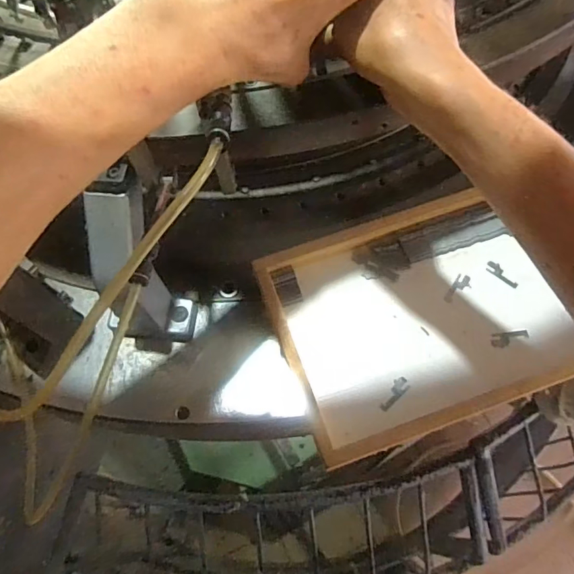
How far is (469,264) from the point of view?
0.47 m

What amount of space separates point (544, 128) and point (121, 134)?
0.706ft

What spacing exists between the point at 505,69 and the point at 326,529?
1500 mm

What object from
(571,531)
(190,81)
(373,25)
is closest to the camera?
(190,81)

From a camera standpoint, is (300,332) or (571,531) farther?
(571,531)

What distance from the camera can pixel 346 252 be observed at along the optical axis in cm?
48.2

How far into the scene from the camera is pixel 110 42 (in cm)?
22.2

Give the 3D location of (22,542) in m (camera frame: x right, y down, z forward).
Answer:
(-0.372, 0.360, 0.679)

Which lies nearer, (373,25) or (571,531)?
(373,25)

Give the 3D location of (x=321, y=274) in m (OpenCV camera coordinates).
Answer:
(0.034, -0.012, 0.476)

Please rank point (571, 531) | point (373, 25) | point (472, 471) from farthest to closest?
point (571, 531), point (472, 471), point (373, 25)

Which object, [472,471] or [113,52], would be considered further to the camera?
[472,471]

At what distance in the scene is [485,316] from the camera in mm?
455

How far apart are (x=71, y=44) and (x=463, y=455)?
59.3cm

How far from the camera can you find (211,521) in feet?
4.65

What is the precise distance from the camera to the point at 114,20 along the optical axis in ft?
0.73

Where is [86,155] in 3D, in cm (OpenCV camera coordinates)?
(-9.1, -6.0, 22.0)

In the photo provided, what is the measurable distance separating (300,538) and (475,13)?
1.46 meters

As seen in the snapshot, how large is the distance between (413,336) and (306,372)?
0.11 meters

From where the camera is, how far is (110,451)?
125.0 cm

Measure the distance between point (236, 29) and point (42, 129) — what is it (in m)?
0.11

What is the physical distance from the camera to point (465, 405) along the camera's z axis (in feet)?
1.32

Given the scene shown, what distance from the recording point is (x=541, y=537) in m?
1.41
